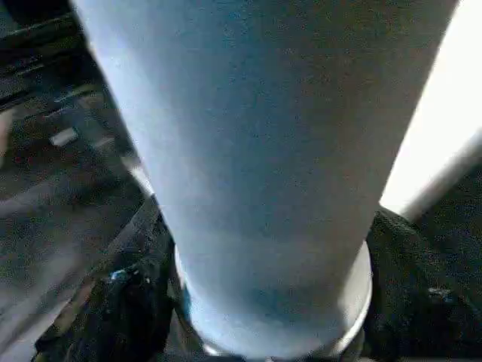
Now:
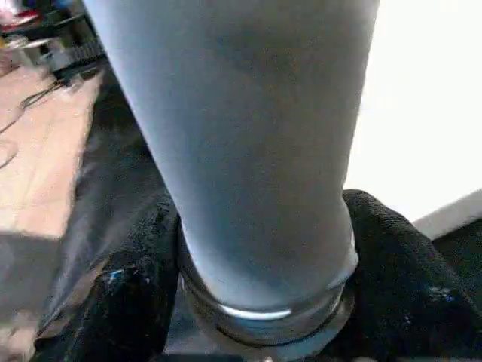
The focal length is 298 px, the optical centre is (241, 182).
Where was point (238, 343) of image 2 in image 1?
out of view
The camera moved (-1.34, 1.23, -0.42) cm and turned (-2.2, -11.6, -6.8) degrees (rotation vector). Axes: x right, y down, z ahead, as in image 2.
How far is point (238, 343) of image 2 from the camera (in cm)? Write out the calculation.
Same point in image 1: out of view, so can't triangulate
Depth by eye: about 8.7 cm
